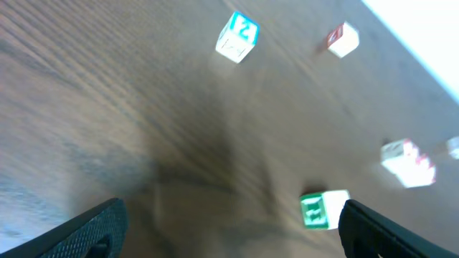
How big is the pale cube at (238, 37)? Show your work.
Physical span ≈ 4.3 cm
Edge pixels: (226, 56), (250, 19)
Span in pixels = sqrt((250 - 226)^2 + (56 - 19)^2) = 44 px
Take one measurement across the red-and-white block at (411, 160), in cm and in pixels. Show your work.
Physical span ≈ 4.5 cm
Edge pixels: (396, 176), (420, 152)
Span in pixels = sqrt((420 - 396)^2 + (176 - 152)^2) = 34 px
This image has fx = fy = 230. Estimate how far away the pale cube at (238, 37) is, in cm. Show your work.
Depth = focal length * physical span / span in pixels = 230 * 4.3 / 44 = 22.5 cm
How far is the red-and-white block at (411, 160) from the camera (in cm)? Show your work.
Depth = focal length * physical span / span in pixels = 230 * 4.5 / 34 = 30.4 cm
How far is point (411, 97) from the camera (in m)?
0.447
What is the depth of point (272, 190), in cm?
21.1
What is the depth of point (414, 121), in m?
0.418
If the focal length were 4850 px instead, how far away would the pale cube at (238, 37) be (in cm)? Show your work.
Depth = focal length * physical span / span in pixels = 4850 * 4.3 / 44 = 474.0 cm
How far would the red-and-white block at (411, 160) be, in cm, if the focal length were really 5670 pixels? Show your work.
Depth = focal length * physical span / span in pixels = 5670 * 4.5 / 34 = 750.4 cm
